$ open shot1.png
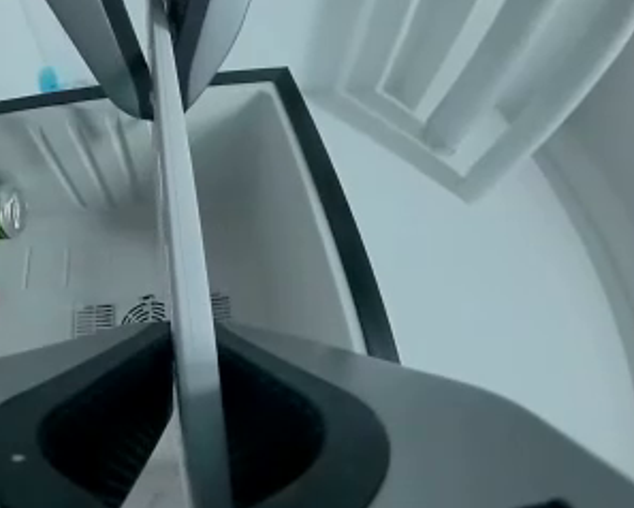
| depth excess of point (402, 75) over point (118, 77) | 110.7 centimetres |
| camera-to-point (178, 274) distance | 8.8 centimetres |
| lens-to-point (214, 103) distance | 25.6 centimetres |
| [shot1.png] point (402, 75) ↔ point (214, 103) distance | 117.5 centimetres |
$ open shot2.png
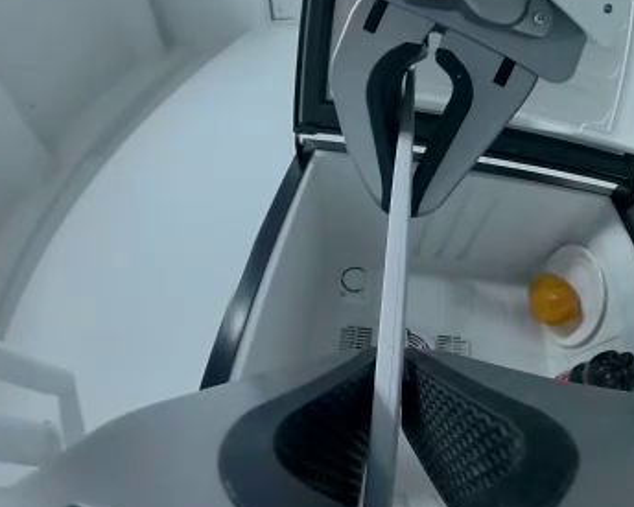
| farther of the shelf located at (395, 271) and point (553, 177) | Point (553, 177) |
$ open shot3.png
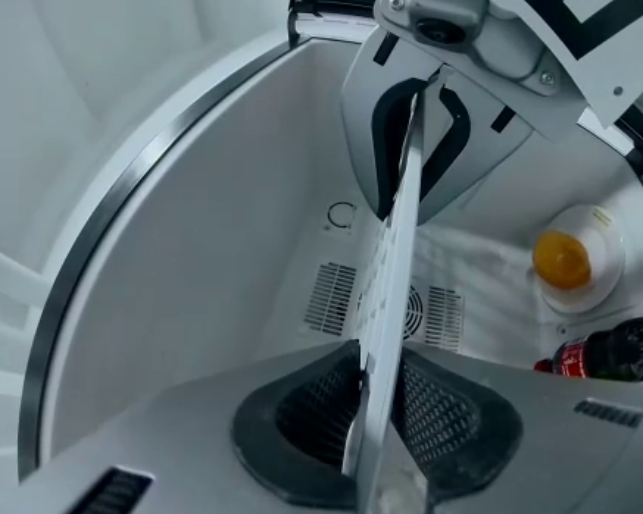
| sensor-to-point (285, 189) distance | 24.0 centimetres |
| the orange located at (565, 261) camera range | 18.2 centimetres |
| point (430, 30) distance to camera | 5.2 centimetres |
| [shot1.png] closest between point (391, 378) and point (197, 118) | Point (391, 378) |
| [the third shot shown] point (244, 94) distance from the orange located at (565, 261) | 39.4 centimetres |
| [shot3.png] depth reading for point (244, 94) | 13.3 centimetres |
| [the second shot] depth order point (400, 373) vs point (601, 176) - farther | Point (601, 176) |
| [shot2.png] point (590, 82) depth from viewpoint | 15.6 centimetres |
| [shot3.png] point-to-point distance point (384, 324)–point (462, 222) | 27.4 centimetres |
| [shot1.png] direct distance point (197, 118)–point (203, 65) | 18.1 centimetres |
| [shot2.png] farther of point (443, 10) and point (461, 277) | Point (461, 277) |
